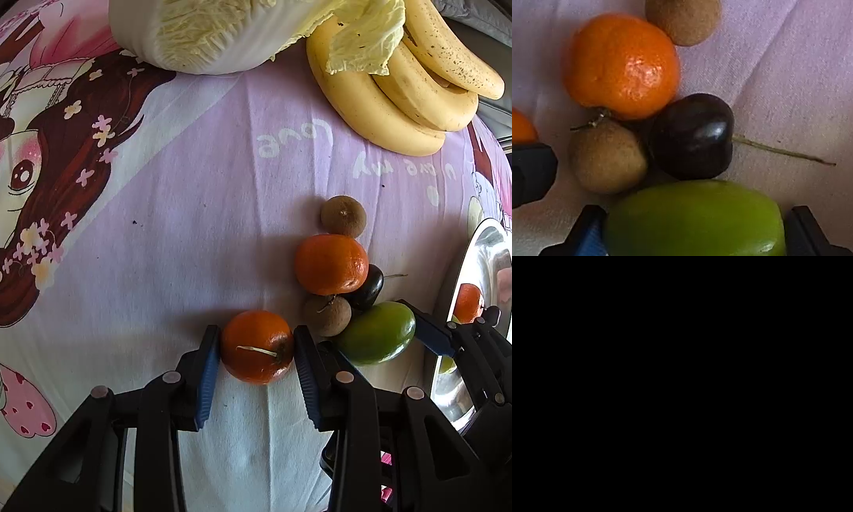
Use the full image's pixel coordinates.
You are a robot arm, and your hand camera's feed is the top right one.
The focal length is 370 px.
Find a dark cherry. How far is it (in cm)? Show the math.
Pixel: (692, 134)
Edges: (649, 136), (732, 136)
Apparent size = 732 - 649 = 83 px
Actual size ≈ 2.5 cm
Depth = focal length · actual size / apparent size = 370 · 2.5 / 83 = 11.1 cm
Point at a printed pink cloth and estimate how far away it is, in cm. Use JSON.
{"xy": [836, 51], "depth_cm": 12.5}
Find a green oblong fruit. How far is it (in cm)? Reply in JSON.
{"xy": [694, 246], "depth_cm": 9.0}
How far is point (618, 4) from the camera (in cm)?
12.9
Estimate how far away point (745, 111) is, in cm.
12.4
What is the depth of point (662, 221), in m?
0.093
